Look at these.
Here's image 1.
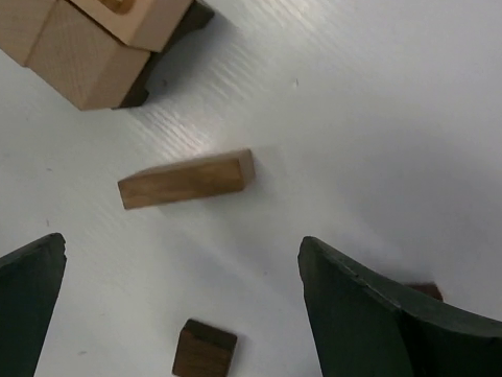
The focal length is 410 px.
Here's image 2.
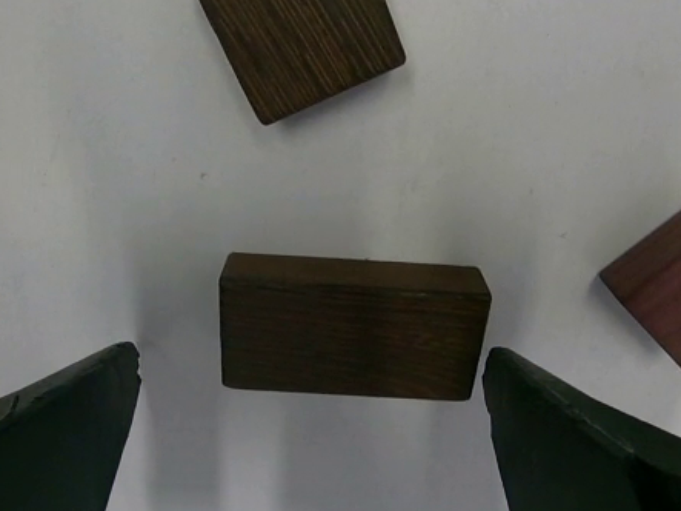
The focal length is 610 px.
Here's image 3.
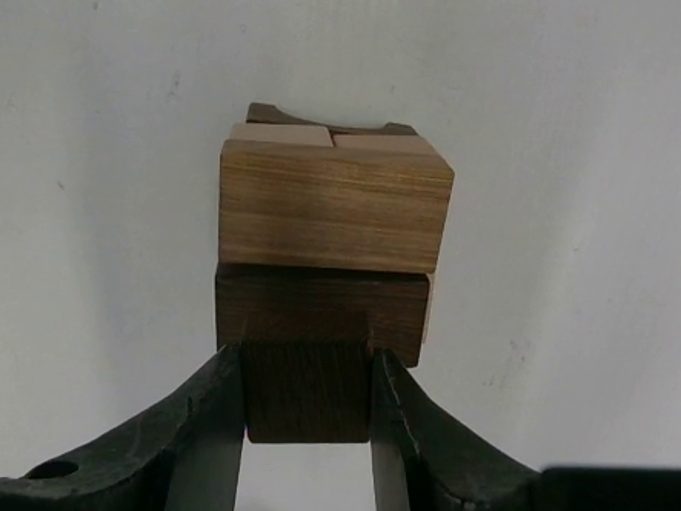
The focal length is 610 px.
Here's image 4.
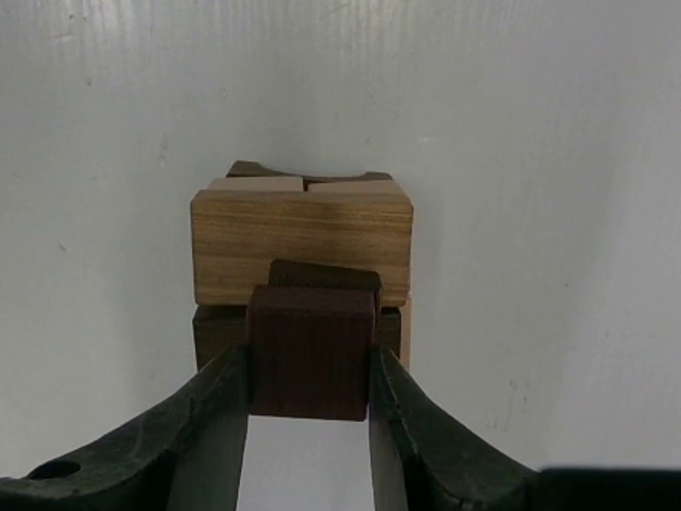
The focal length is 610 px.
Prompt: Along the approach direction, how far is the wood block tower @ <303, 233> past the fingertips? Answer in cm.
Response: Around 3.4 cm

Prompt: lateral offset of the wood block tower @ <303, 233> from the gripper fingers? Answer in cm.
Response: 0.2 cm to the left

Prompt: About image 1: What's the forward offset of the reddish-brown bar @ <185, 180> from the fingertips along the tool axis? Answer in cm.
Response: Around 4.0 cm

